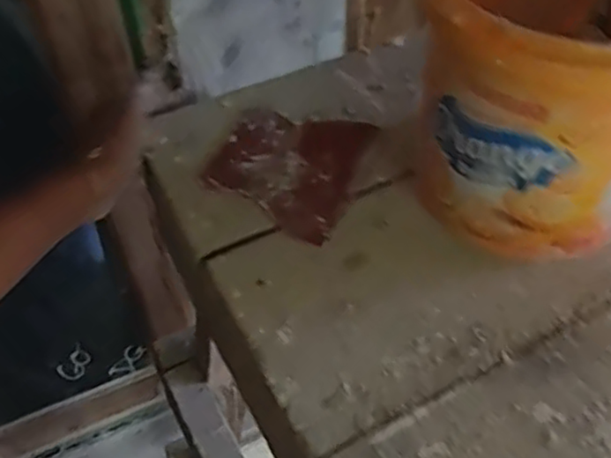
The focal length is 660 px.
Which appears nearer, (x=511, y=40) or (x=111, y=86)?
(x=511, y=40)

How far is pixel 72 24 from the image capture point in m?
0.593

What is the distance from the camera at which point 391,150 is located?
18.93 inches

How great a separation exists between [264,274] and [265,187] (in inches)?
2.85

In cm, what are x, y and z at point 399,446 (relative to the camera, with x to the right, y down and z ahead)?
(4.9, 11.3, 34.1)

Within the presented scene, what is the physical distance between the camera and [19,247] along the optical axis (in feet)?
1.383

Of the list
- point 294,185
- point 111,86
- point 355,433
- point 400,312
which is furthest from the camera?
point 111,86

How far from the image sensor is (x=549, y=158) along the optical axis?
349mm

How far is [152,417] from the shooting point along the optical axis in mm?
1078

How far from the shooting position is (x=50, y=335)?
863 mm

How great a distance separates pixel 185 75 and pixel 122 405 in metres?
0.581

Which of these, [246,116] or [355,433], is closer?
[355,433]

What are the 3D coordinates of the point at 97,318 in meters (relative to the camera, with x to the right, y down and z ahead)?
(-0.280, 0.120, 0.880)

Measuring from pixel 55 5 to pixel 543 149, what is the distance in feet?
1.445

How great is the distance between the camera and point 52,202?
42.8cm

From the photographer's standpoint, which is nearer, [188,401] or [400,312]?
[400,312]

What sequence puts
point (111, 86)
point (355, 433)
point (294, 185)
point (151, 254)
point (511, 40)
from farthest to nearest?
point (151, 254) > point (111, 86) > point (294, 185) > point (355, 433) > point (511, 40)

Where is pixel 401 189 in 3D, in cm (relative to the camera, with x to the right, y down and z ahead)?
(6.7, -2.8, 46.0)

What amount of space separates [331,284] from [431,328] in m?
0.066

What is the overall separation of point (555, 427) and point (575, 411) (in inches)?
0.57

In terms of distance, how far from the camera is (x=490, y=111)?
348 mm

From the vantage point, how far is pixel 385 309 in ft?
1.298

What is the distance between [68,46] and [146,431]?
704 millimetres
